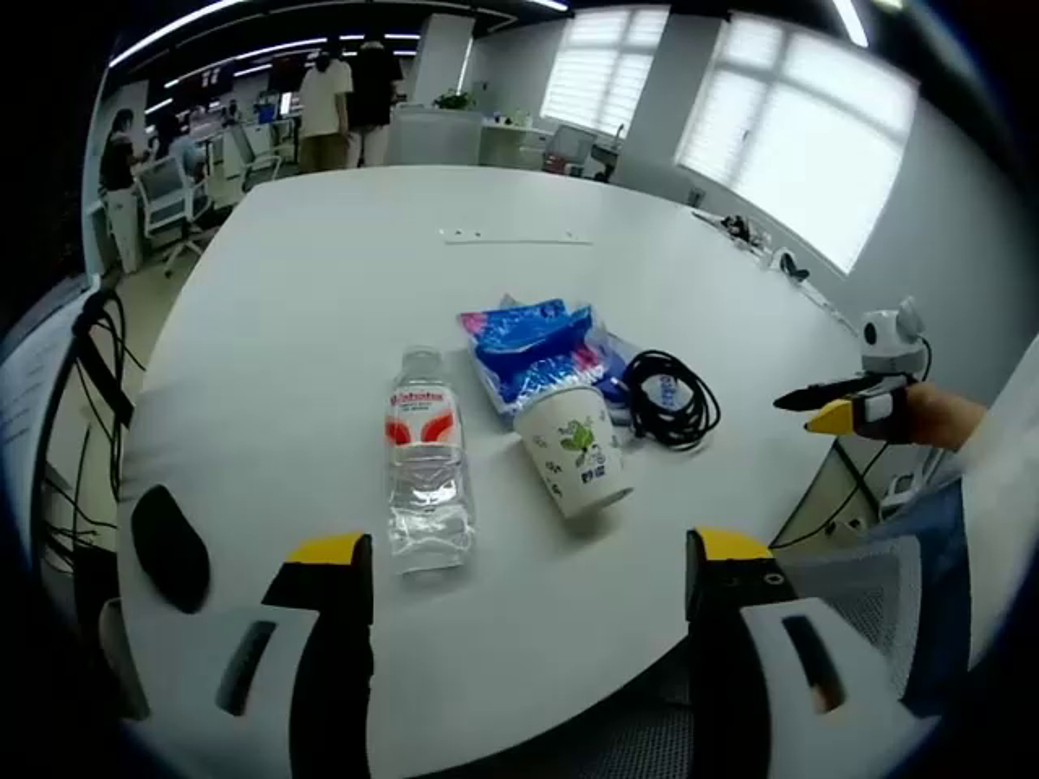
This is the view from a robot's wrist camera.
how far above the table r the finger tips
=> 10.9 centimeters.
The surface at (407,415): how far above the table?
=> 5.5 centimeters.
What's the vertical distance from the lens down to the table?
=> 23.1 centimeters.
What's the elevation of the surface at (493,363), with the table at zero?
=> 3.9 centimeters.
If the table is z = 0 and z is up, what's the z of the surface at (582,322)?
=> 5.4 centimeters.
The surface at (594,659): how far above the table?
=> 0.0 centimeters.
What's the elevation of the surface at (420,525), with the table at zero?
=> 3.7 centimeters.
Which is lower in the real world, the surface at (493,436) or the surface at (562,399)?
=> The surface at (493,436).
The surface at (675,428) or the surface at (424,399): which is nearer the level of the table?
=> The surface at (675,428).
